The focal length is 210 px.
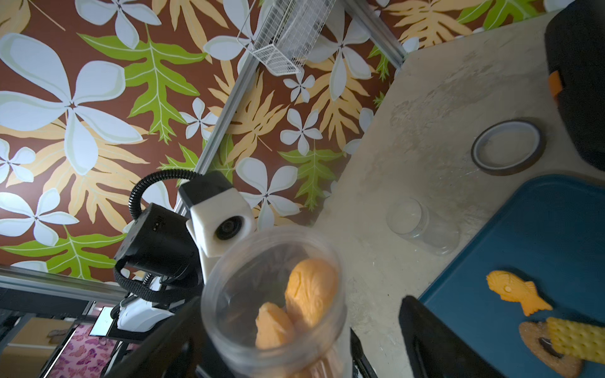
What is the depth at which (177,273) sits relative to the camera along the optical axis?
0.697ft

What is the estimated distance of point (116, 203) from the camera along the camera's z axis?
0.562 m

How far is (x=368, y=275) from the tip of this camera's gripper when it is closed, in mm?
454

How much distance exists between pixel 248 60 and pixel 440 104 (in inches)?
19.33

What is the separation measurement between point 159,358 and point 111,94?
638mm

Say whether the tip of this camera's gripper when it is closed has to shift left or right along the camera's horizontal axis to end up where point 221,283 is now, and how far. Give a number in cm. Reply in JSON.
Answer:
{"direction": "left", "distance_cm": 3.6}

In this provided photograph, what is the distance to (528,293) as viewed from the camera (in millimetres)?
272

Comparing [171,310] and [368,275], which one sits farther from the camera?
[368,275]

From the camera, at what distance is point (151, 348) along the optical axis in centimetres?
6.5

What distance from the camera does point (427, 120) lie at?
0.521m

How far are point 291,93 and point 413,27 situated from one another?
38.6 cm

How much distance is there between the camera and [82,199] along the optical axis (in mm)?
534

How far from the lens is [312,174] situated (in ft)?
2.476

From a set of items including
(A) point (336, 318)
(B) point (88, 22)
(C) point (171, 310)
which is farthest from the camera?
(B) point (88, 22)

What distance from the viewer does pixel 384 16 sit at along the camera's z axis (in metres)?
0.629

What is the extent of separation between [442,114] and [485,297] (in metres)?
0.365

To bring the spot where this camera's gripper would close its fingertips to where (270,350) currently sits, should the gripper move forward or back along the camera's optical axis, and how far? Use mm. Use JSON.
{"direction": "back", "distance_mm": 21}

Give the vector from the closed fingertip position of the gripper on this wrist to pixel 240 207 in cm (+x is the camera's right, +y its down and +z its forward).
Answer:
(-3.9, -4.0, 3.8)

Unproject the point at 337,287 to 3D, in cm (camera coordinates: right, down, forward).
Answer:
(1.5, 3.9, 8.9)

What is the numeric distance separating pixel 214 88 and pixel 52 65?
1.033ft

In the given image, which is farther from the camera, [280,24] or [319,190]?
[319,190]

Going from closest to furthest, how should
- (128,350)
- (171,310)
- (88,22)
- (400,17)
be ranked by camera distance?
(171,310), (88,22), (400,17), (128,350)

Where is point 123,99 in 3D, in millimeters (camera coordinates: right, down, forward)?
(-424, -197, 505)

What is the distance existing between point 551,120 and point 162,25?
0.774m

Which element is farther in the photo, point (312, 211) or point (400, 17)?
point (312, 211)

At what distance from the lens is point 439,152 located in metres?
0.465

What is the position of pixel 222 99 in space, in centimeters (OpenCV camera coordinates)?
(-21.5, -22.7, 58.1)
